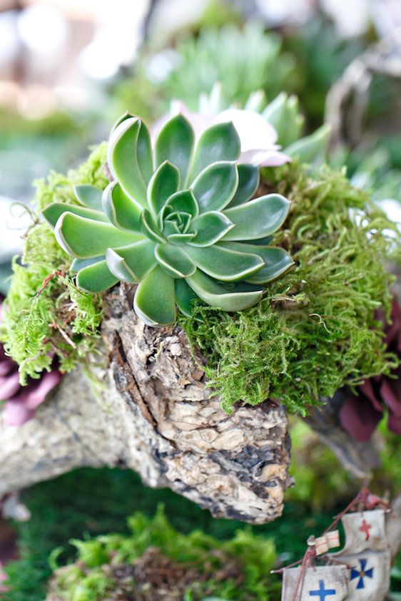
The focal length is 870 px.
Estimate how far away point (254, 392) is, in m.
0.35
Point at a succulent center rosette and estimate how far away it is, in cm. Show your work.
Location: (174, 221)
Edge pixels: (52, 204), (290, 257)
Apparent size = √((290 - 52)² + (257 - 204)²) = 244 px
Physical size ≈ 10.0 cm
Distance = focal length · physical size / apparent size = 870 · 10.0 / 244 = 35.7 cm
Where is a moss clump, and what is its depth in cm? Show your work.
Location: (308, 300)
Edge pixels: (257, 403), (362, 191)
Apparent size = √((362 - 257)² + (403 - 191)²) = 237 px
Physical size ≈ 10.2 cm
Distance = focal length · physical size / apparent size = 870 · 10.2 / 237 = 37.4 cm
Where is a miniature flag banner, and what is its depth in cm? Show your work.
Location: (364, 531)
Edge pixels: (341, 551), (384, 520)
Apparent size = √((384 - 341)² + (551 - 520)²) = 53 px
Physical size ≈ 2.4 cm
Distance = focal length · physical size / apparent size = 870 · 2.4 / 53 = 39.4 cm
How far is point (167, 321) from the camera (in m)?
0.34
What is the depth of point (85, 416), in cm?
41.9
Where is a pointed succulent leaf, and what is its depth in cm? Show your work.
Location: (127, 159)
Edge pixels: (122, 121), (140, 204)
Apparent size = √((140 - 122)² + (204 - 121)²) = 85 px
Physical size ≈ 3.5 cm
Distance = focal length · physical size / apparent size = 870 · 3.5 / 85 = 35.8 cm
